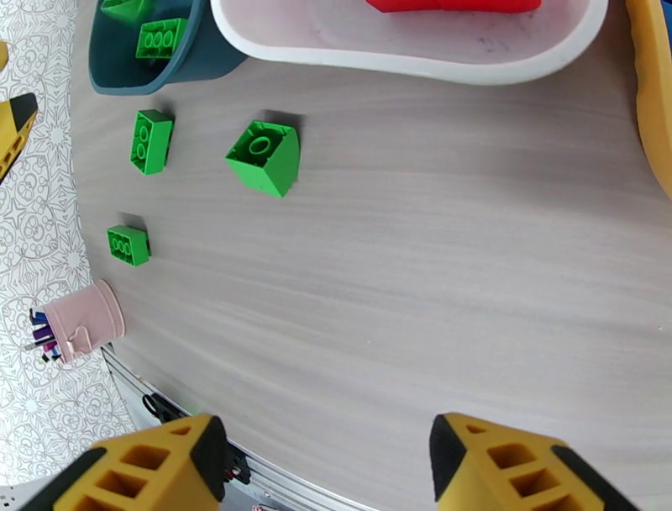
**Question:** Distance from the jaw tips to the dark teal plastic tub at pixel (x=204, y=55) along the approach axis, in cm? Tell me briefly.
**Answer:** Approximately 13.5 cm.

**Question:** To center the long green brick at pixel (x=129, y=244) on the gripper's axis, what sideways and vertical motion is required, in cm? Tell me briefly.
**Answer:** You'd move 20.6 cm left and 4.5 cm down.

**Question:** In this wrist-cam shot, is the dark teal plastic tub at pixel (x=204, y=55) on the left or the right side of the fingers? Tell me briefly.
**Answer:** I'm going with left.

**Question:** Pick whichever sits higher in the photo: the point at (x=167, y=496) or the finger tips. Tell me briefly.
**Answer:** The finger tips are higher in the photo.

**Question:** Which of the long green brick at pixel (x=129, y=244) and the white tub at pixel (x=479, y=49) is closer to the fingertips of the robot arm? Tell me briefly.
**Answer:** The nearer one: the white tub.

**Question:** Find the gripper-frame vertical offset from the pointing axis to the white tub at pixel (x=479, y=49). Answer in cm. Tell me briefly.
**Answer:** Move the gripper 11.1 cm up.

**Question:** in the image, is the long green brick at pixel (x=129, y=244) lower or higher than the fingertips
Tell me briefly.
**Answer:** In the image, the long green brick at pixel (x=129, y=244) appears higher than the fingertips.

